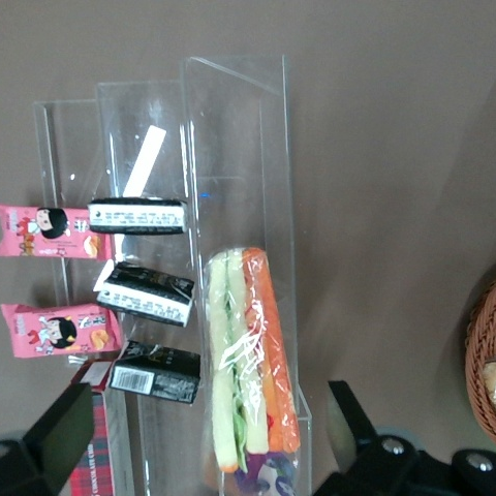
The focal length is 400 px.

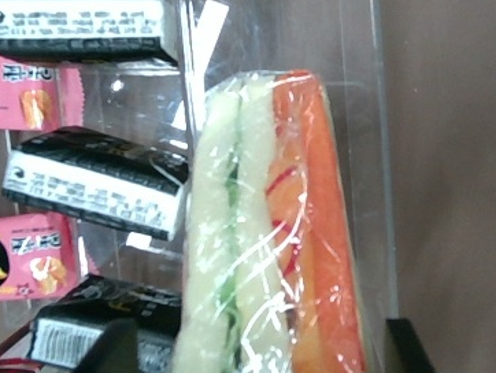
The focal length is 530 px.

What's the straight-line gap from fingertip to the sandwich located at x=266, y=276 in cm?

2.3

